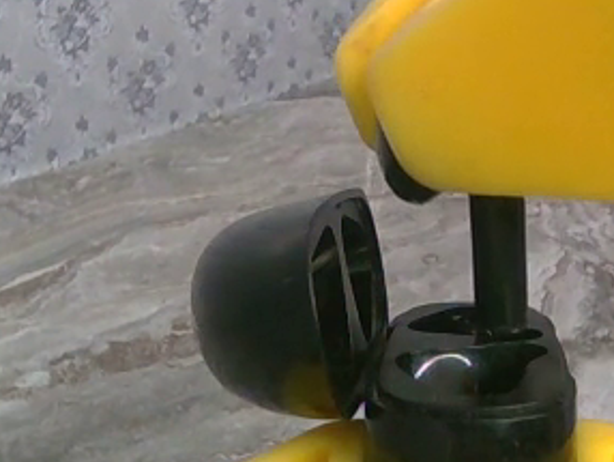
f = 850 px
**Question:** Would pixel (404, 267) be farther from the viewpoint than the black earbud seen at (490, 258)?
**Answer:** Yes

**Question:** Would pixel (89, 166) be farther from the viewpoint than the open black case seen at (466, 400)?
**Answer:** Yes

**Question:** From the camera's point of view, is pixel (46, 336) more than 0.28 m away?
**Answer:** Yes

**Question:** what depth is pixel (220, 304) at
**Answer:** 8.2 cm

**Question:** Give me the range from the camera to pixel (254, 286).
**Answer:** 7.9 cm

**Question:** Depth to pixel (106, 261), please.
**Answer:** 58.7 cm

